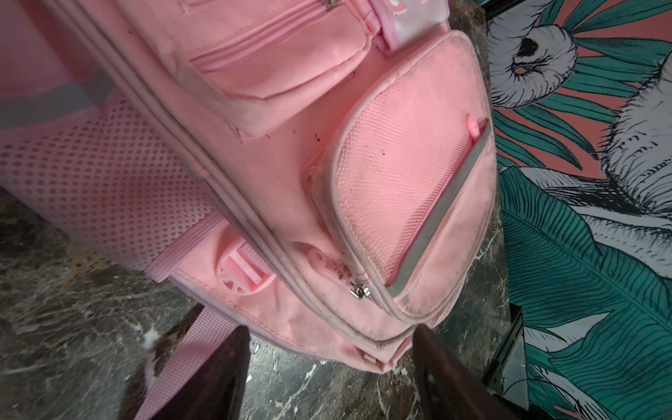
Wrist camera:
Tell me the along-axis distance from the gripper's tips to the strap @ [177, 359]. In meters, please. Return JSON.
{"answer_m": 0.027}

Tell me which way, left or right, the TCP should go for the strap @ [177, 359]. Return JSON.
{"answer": "left"}

